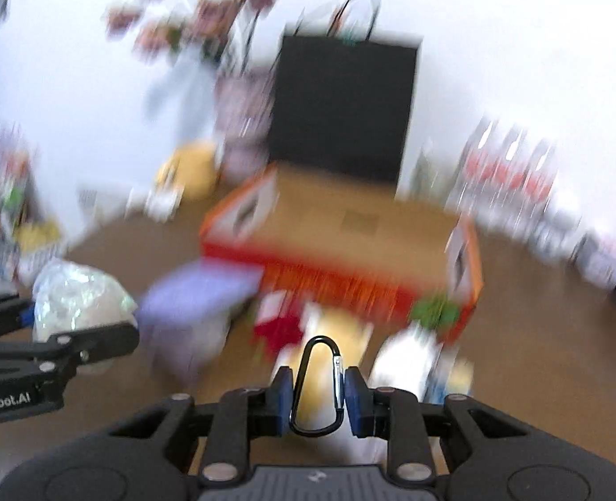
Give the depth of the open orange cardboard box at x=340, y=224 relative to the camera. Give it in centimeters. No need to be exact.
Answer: The depth of the open orange cardboard box at x=340, y=224 is 57 centimetres.
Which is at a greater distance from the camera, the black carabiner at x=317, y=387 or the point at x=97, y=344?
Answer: As for the black carabiner at x=317, y=387 and the point at x=97, y=344, the farther away is the black carabiner at x=317, y=387.
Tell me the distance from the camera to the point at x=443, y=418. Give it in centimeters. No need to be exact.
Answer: The point at x=443, y=418 sits 8 centimetres from the camera.
